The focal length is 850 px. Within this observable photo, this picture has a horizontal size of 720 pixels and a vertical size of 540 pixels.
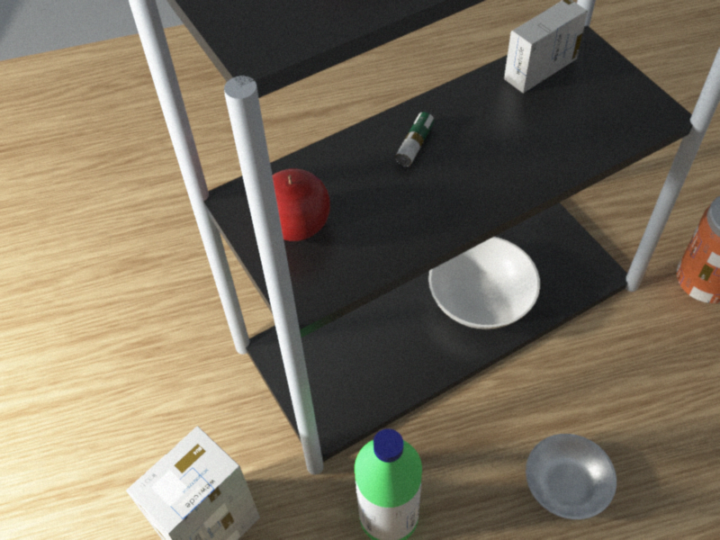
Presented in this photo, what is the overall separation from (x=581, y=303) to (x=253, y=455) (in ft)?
1.569

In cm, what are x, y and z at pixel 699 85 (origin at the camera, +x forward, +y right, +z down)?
(139.2, 55.8, -30.2)

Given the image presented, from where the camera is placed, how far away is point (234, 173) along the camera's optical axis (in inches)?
51.77

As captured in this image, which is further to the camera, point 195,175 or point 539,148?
point 539,148

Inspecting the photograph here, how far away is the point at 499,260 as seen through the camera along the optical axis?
3.821ft

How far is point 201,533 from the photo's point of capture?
895 millimetres

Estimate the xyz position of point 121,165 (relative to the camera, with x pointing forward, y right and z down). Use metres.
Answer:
(1.332, -0.375, -0.165)

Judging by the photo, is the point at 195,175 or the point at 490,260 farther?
the point at 490,260

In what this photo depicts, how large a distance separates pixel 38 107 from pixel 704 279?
107.0 cm

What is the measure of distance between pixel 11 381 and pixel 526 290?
69.3 centimetres

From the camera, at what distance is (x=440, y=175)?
2.888 feet

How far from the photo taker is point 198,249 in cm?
123.3

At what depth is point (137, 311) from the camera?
1.176 m

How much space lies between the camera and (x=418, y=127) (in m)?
0.895

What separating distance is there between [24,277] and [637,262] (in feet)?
2.796

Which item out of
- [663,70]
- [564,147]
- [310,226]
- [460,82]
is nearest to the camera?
[310,226]

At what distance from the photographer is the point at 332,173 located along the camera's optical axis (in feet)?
2.908
